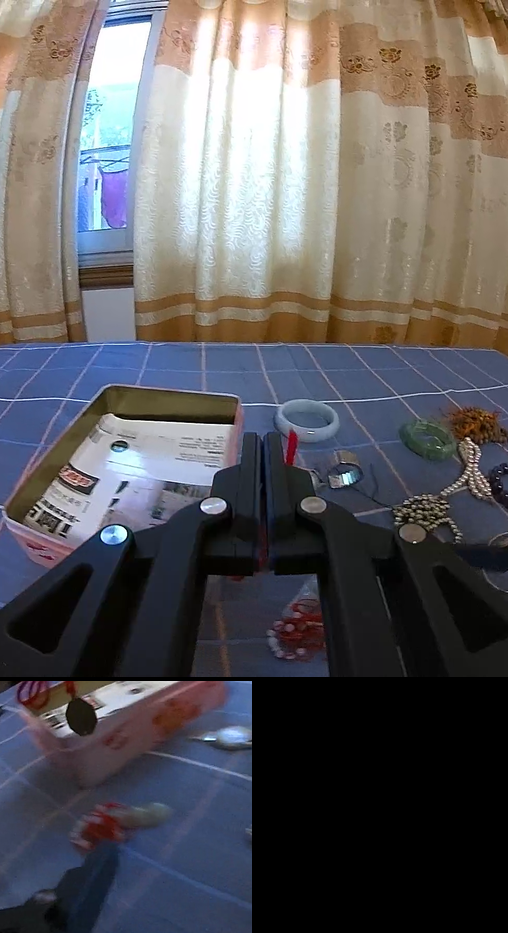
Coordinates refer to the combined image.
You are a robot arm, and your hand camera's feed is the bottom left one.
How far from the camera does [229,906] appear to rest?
0.410ft

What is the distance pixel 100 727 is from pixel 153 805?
0.235ft

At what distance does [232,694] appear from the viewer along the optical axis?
28.8 centimetres

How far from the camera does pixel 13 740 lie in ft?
1.060

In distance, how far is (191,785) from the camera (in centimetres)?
19.4

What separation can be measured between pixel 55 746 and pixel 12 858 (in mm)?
95

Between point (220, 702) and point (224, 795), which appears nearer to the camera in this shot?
point (224, 795)

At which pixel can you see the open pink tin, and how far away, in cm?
(158, 730), 23.8 cm

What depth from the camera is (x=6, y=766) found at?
0.918 ft

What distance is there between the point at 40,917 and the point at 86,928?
0.057 ft

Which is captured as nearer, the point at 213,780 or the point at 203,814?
the point at 203,814

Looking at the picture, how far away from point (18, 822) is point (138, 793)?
0.101 meters

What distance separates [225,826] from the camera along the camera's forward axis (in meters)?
0.160

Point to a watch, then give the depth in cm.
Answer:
[238, 737], 21.2 cm

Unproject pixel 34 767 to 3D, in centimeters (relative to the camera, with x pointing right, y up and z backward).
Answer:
(-9.4, 3.7, -26.4)

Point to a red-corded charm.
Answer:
(113, 824)

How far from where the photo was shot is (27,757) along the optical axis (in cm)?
28.2

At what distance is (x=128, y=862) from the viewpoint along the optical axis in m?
0.160

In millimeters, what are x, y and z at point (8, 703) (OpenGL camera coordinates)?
(-232, 182, -458)

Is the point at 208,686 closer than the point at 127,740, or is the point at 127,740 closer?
the point at 127,740
